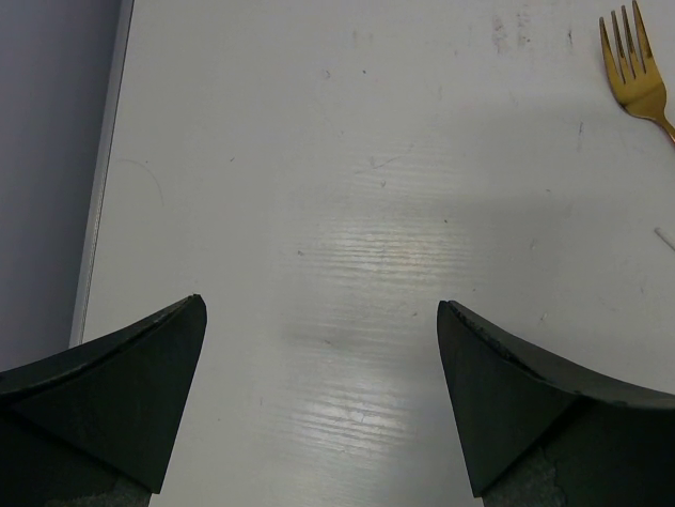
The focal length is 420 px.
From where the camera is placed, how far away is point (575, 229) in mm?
223

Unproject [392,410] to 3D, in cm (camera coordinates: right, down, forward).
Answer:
(3.1, 8.8, 23.4)

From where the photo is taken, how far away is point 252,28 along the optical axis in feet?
0.931

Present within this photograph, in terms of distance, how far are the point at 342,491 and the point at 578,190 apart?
212mm

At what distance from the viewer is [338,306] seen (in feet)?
0.814

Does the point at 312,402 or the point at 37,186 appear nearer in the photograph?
the point at 312,402

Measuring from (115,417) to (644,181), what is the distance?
25.7 centimetres

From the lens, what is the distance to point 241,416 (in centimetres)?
25.3

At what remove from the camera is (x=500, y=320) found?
227 millimetres

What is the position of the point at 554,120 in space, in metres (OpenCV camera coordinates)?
(0.121, -0.074, 0.232)

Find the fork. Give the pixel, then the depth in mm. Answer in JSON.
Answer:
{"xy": [634, 62], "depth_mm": 221}

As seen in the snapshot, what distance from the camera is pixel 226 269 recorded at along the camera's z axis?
0.876 ft

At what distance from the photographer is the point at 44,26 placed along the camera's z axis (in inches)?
11.83

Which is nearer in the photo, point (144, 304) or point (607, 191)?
point (607, 191)

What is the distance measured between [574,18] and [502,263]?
145 millimetres

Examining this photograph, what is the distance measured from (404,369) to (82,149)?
30.1 cm

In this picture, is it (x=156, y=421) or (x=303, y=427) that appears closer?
(x=156, y=421)

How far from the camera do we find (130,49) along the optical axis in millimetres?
307
